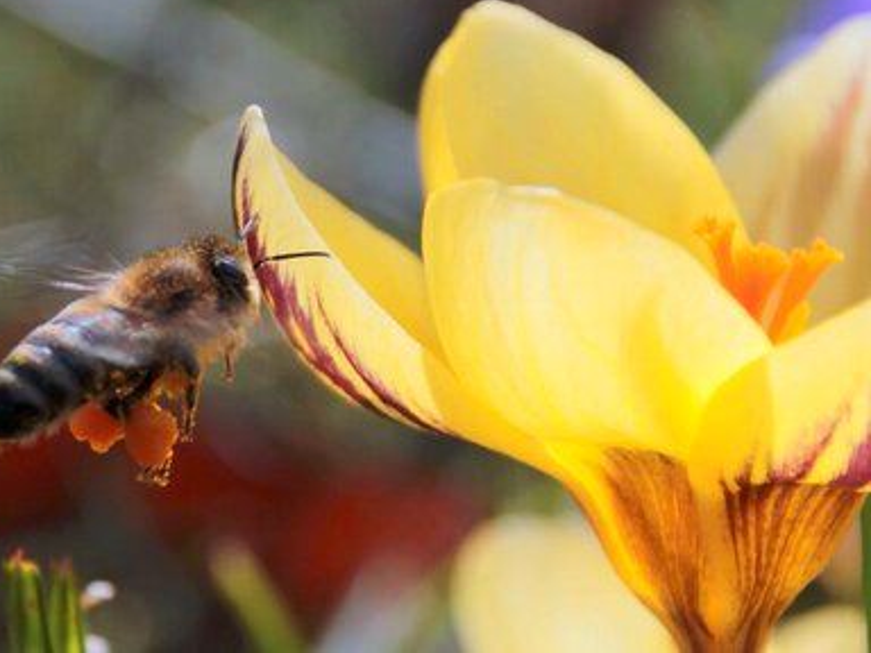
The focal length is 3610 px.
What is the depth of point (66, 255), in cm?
16.3
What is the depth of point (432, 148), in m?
0.153
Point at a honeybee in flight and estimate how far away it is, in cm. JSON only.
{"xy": [116, 343], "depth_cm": 15.3}
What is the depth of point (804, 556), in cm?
13.8
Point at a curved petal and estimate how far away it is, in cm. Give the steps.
Pixel: (352, 302)
Opposite edges: (239, 143), (538, 465)
Span in the image = sqrt((538 - 239)**2 + (465 - 143)**2) = 439 px
Real span ~ 1.7 cm
Distance from the camera = focal length * real span / span in the image = 3610 * 1.7 / 439 = 14.0 cm
